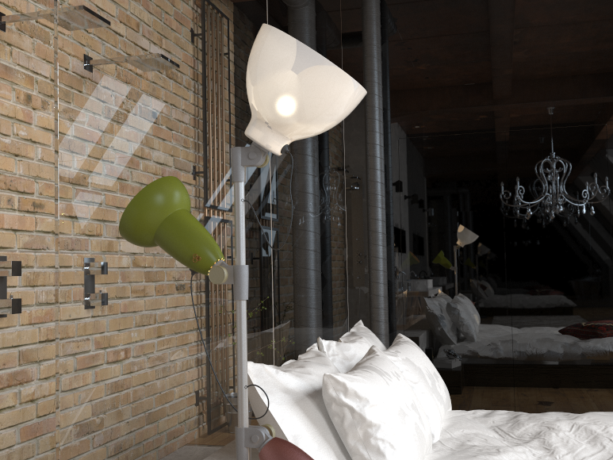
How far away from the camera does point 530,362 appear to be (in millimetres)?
4733

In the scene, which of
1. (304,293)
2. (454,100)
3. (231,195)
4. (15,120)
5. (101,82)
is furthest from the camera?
(454,100)

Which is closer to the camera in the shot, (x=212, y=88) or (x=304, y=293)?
(x=212, y=88)

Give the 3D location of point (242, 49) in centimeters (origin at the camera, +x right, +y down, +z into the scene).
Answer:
(-24, -66, 260)

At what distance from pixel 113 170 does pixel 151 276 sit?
32 centimetres

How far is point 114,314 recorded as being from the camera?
5.55 ft

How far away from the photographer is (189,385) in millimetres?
2064

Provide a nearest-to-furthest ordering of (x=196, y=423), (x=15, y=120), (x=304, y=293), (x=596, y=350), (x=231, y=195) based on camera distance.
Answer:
(x=196, y=423) < (x=231, y=195) < (x=15, y=120) < (x=304, y=293) < (x=596, y=350)

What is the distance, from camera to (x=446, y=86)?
4984mm

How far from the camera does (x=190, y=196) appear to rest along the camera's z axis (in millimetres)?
2125

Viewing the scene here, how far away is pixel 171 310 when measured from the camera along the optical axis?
1.97m

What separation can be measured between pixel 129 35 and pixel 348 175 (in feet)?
11.2

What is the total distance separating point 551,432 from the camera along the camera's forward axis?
2.69 metres

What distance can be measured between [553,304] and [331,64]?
3803 mm

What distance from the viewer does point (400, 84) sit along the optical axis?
5075mm

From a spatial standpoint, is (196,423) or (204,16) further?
(204,16)

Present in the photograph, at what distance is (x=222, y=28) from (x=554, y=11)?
3.22 m

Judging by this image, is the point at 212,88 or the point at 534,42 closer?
the point at 212,88

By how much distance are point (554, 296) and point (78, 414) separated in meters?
3.85

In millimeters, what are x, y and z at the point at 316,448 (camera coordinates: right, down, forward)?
(28, 597, 1917)

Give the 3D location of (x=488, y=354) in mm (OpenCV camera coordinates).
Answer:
(1254, 863, 4812)

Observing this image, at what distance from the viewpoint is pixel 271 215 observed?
2.86m

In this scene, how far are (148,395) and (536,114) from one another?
3.78 m
